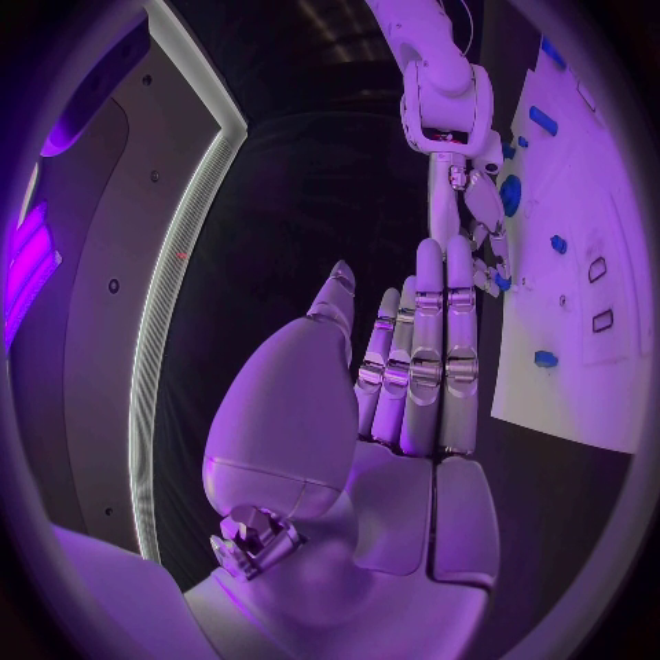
the surface at (349, 150) depth = 29.6 inches
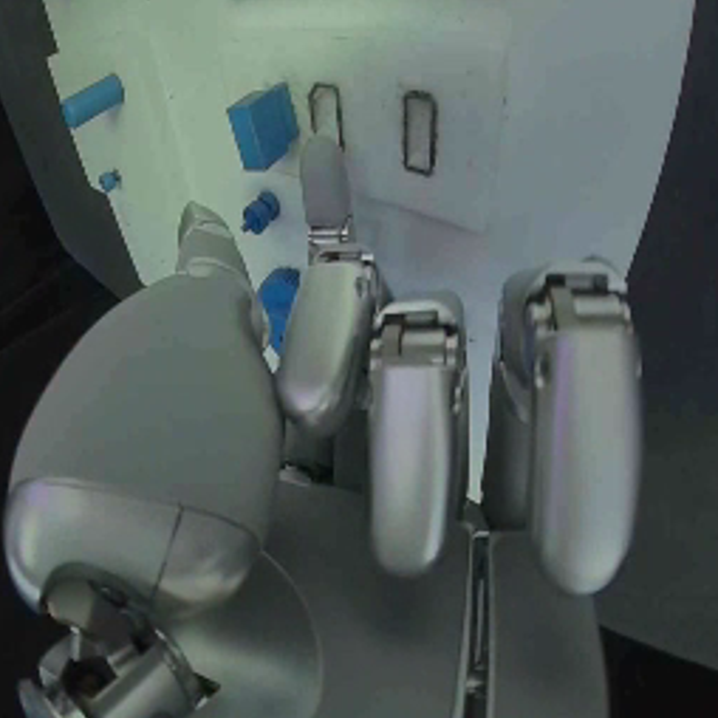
the block located at (264, 125) depth = 4.8 inches
